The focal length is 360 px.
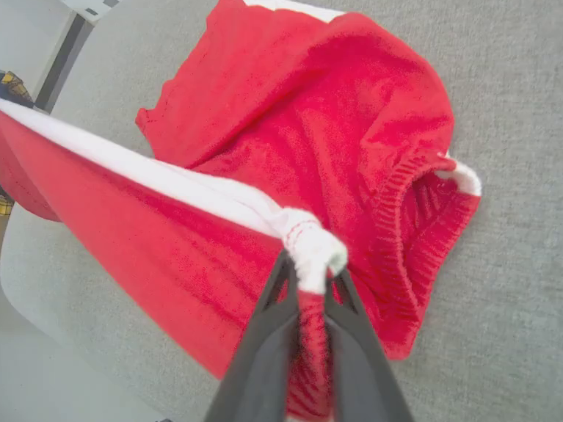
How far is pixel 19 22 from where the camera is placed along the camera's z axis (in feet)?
5.49

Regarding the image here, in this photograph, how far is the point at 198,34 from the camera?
36.1cm

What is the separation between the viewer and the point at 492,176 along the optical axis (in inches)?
6.40

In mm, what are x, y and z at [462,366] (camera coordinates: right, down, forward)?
(79, 68, 152)

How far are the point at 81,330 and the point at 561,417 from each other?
38.1 cm

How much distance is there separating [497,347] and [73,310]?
382 mm

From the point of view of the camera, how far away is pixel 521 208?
0.500ft

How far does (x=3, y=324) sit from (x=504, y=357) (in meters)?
1.69

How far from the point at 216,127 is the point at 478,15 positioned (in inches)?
6.81

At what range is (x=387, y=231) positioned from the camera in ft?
0.52

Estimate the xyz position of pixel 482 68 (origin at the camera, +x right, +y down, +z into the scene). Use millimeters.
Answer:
(102, -72, 180)

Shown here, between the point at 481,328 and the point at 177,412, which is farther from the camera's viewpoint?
the point at 177,412

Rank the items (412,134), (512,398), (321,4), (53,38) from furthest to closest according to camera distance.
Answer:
(53,38) > (321,4) > (412,134) > (512,398)

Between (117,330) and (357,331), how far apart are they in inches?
11.75

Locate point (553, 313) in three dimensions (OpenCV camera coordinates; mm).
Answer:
(108, 41, 137)

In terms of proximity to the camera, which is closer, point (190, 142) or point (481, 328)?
point (481, 328)

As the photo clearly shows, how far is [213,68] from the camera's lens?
0.965 feet

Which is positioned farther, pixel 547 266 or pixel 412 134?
pixel 412 134

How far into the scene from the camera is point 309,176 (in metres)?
0.21

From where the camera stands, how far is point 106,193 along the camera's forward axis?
203 millimetres

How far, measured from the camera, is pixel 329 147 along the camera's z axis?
20.6cm

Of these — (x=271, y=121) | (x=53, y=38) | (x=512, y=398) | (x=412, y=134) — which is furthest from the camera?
(x=53, y=38)

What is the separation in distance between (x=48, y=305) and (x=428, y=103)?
439 millimetres
